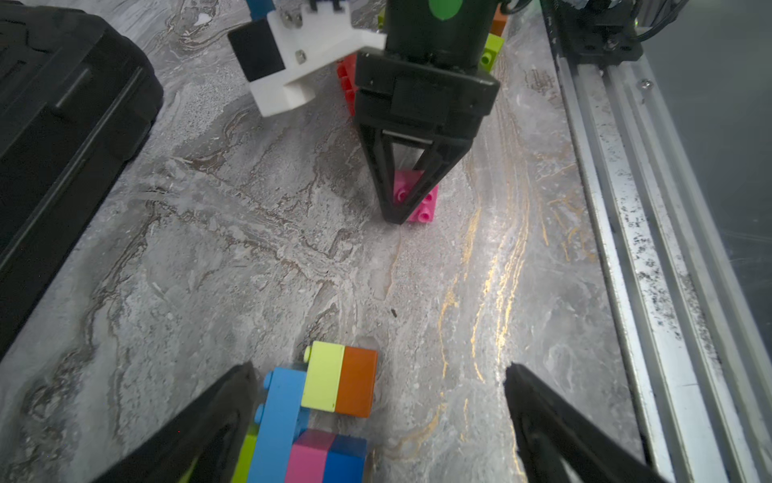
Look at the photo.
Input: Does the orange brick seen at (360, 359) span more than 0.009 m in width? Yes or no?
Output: Yes.
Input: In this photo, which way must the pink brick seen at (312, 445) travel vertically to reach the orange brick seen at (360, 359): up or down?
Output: Up.
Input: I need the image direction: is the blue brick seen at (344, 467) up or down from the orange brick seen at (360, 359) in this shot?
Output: Down.
